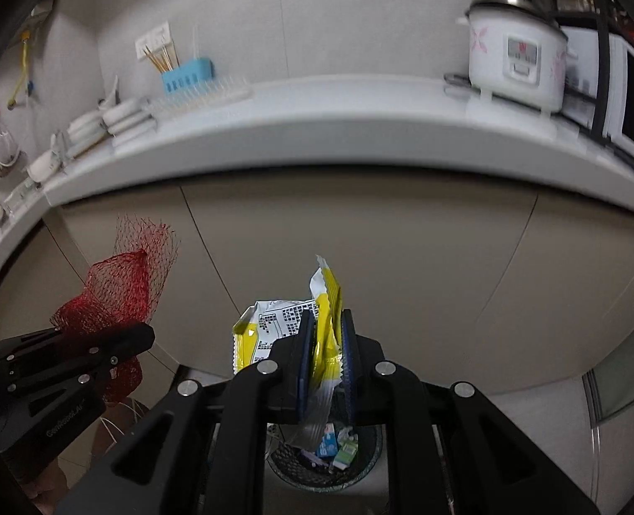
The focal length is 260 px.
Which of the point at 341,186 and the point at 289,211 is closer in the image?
the point at 341,186

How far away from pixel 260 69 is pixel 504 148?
69.0 centimetres

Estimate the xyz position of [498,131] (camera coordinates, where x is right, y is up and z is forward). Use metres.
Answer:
(0.140, 0.099, 0.144)

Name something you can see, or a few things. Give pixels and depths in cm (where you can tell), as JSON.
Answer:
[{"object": "dish rack", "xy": [201, 96]}, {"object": "round mesh waste bin", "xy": [293, 469]}, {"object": "white rice cooker", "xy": [516, 51]}, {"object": "blue utensil holder", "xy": [187, 76], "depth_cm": 52.8}]

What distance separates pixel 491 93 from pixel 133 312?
0.623 m

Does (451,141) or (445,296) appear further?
(445,296)

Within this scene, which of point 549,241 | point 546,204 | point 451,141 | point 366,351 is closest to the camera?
point 366,351

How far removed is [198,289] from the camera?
398mm

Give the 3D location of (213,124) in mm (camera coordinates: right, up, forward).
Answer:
(-97, 122, 200)

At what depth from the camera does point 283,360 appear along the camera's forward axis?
3.43 inches

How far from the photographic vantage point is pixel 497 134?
14.6 centimetres

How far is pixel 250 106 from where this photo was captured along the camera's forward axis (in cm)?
25.3

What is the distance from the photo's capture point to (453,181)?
20.0 centimetres

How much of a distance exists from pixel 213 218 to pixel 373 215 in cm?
18.1

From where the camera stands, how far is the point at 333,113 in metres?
0.169

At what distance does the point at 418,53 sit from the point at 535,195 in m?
0.553

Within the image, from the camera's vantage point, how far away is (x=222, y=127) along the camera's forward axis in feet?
0.614

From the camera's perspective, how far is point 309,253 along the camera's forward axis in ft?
0.963
